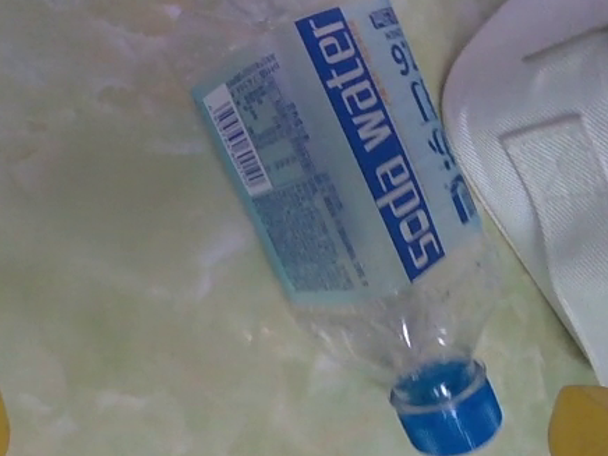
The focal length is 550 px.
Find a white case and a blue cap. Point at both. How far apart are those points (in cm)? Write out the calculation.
White case: pixel (582, 113), depth ≈ 18.8 cm
Blue cap: pixel (445, 403), depth ≈ 16.9 cm
Offset across the image ≈ 10.8 cm
Depth offset = 18.8 - 16.9 = 1.9 cm
Straight-line distance = √(offset across the image² + depth offset²) = √(10.8² + 1.9²) = 11.0 cm
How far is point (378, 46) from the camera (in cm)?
15.1
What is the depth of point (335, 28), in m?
0.144
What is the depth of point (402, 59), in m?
0.156
